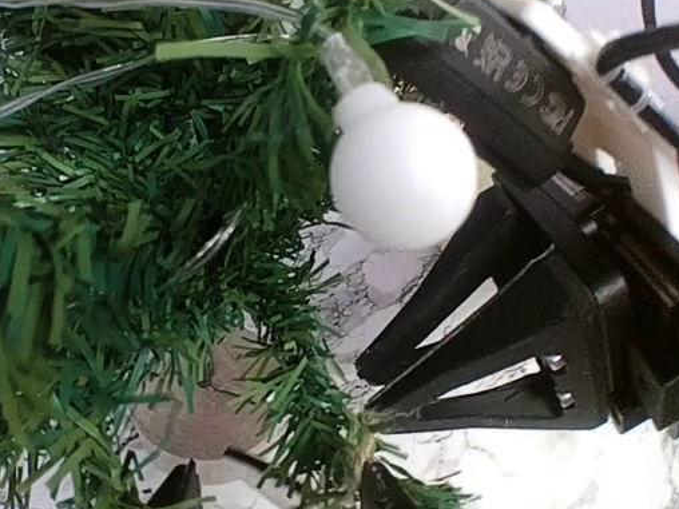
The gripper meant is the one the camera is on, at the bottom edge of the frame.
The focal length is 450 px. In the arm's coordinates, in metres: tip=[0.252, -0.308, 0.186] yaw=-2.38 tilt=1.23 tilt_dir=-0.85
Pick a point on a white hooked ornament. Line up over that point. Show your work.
White hooked ornament: pixel (402, 167)
Going straight down, the gripper lands: below the picture
Gap right in the picture ≈ 0.005 m
Gap up in the picture ≈ 0.013 m
Picture right, in the arm's axes = (cos(yaw), sin(yaw)) = (cos(-2.38), sin(-2.38)) = (-0.724, -0.690)
Picture up, in the arm's axes = (-sin(yaw), cos(yaw)) = (0.690, -0.724)
Move = gap right × picture right + gap up × picture up = 0.005 × (-0.724, -0.690) + 0.013 × (0.690, -0.724) = (0.005, -0.013) m
New position = tip + move = (0.252, -0.308) + (0.005, -0.013) = (0.257, -0.321) m
Length of the move = √(0.005² + (-0.013)²) = 0.014 m
Already lined up (within 0.02 m)? 0.014 < 0.02, so yes
